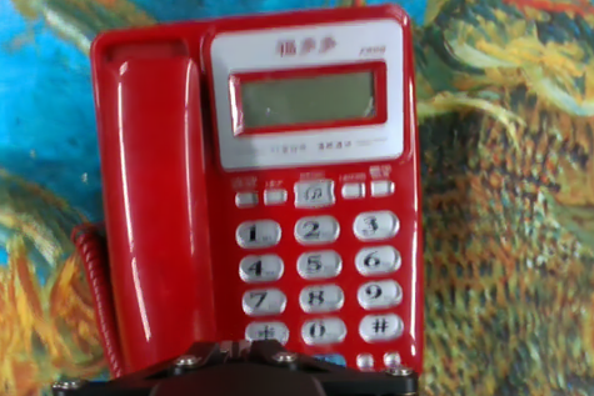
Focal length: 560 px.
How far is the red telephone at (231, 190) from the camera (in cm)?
28.3
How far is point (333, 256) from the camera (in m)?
0.292
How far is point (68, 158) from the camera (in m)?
0.341
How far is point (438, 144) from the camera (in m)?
0.331
